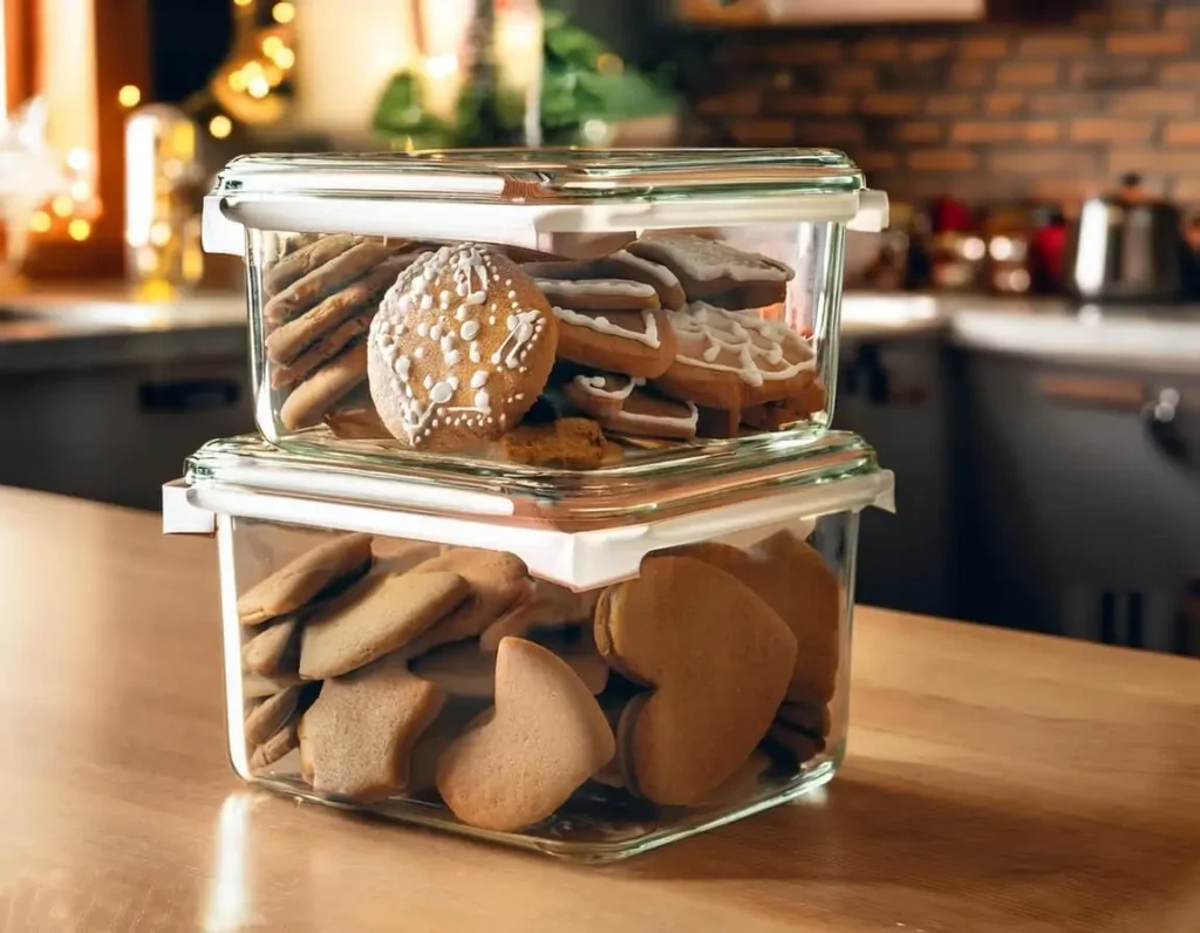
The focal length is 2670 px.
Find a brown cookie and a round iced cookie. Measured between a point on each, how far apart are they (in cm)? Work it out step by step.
Brown cookie: at (694, 674), depth ≈ 80.3 cm
Round iced cookie: at (458, 348), depth ≈ 79.2 cm
Difference across the image ≈ 12.0 cm
Depth difference = 80.3 - 79.2 = 1.1 cm
Total distance = sqrt(difference across the image^2 + depth difference^2) = sqrt(12.0^2 + 1.1^2) = 12.1 cm
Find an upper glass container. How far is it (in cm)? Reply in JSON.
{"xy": [540, 302], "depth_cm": 78.5}
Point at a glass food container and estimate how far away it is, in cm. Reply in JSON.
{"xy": [537, 637], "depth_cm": 78.5}
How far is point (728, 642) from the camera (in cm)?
81.1
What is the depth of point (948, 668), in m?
1.024
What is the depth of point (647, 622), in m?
0.785
